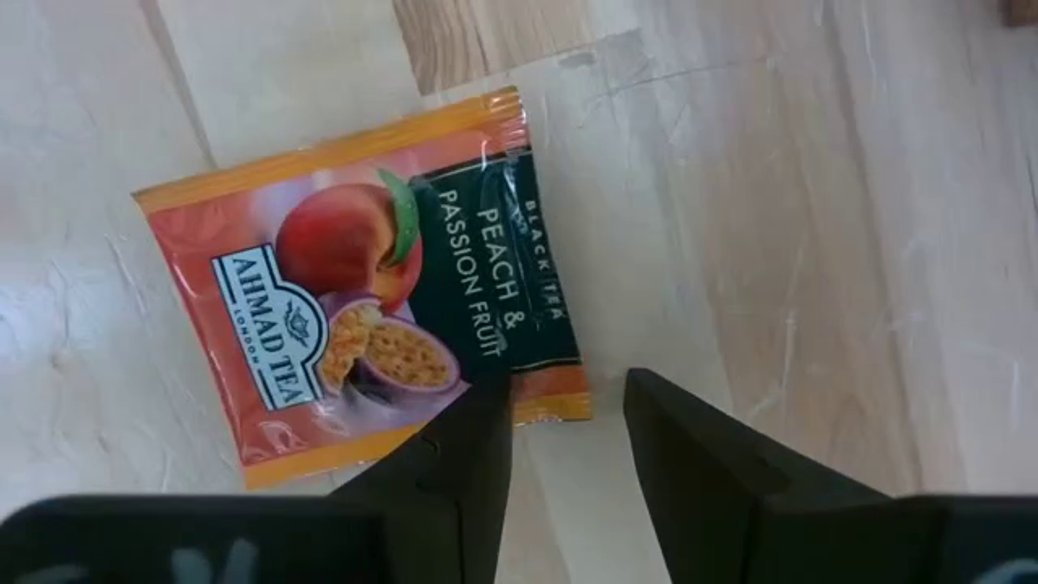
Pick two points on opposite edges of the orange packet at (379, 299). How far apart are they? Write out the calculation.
True size ~ 7.3 cm
Edges: (205, 348), (548, 252)
Size in the image = sqrt((548 - 205)**2 + (348 - 252)**2) = 356 px
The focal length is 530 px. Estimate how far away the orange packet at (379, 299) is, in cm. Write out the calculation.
Distance from the camera = focal length * true size / size in the image = 530 * 7.3 / 356 = 10.9 cm
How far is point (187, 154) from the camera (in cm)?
10.5
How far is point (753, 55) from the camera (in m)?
0.100
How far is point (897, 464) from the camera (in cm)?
11.1
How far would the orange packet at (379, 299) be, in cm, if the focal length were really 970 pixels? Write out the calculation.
Distance from the camera = focal length * true size / size in the image = 970 * 7.3 / 356 = 19.9 cm
